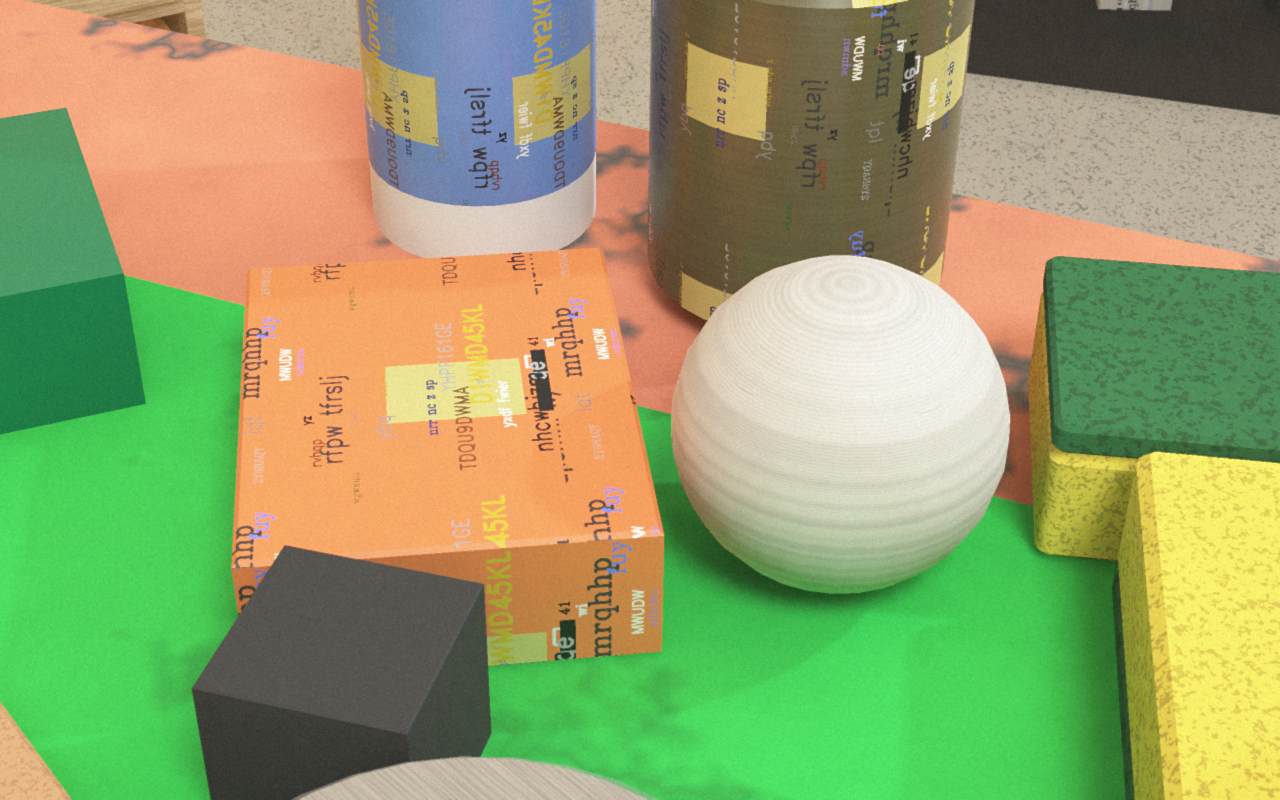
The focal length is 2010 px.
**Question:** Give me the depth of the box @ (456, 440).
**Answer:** About 33.8 centimeters.

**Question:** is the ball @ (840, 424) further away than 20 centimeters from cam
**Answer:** yes

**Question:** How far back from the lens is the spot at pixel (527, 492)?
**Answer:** That's 32.7 centimeters.

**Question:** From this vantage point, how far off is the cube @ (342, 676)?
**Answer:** Roughly 28.5 centimeters.

